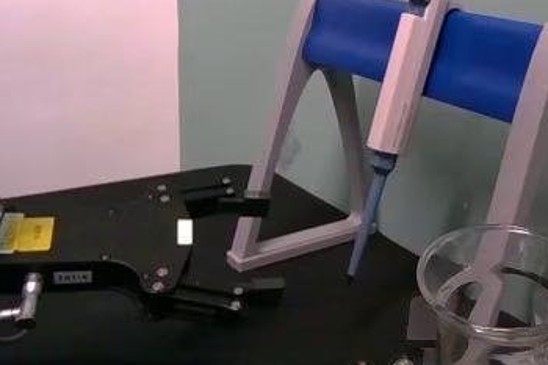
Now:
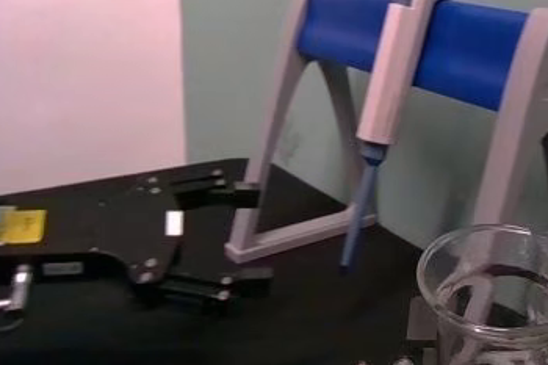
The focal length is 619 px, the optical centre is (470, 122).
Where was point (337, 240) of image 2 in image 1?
[340, 249]
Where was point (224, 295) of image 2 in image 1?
[236, 305]
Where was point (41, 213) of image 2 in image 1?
[51, 221]
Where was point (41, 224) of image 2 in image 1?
[51, 232]
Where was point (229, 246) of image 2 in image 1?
[231, 254]
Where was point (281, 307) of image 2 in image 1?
[284, 317]
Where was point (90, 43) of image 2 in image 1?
[86, 46]
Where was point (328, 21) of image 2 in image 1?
[335, 29]
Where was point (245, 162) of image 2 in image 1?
[249, 169]
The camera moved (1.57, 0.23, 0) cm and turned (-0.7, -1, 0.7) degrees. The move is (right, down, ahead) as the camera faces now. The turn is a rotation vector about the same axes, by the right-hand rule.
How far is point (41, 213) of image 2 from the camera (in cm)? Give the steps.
Match in image 1: (51, 221)
Lens distortion: too large to triangulate
Estimated depth ≈ 35.0 cm
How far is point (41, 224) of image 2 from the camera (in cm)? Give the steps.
Match in image 1: (51, 232)
Lens distortion: too large to triangulate
Estimated depth ≈ 34.3 cm
